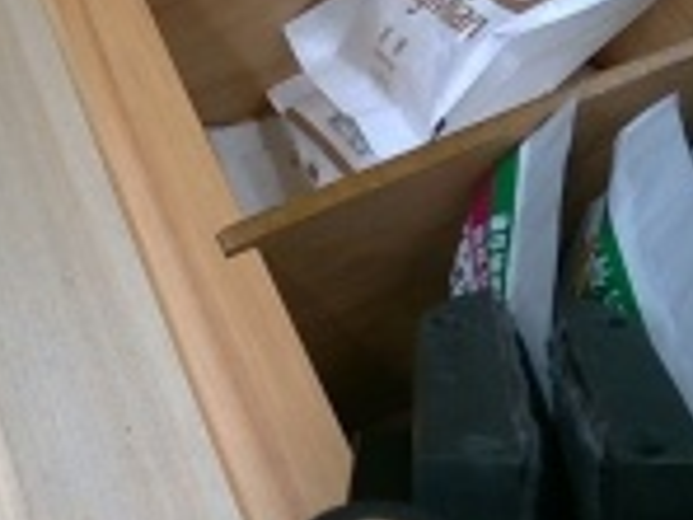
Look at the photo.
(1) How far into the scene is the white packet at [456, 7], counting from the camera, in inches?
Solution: 6.0 in
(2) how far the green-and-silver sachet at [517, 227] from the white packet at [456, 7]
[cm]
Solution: 5.8 cm
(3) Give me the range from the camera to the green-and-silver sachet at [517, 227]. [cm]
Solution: 10.5 cm
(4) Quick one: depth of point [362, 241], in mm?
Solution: 121 mm
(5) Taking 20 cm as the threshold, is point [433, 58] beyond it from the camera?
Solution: No
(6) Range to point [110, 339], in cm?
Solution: 19.3 cm
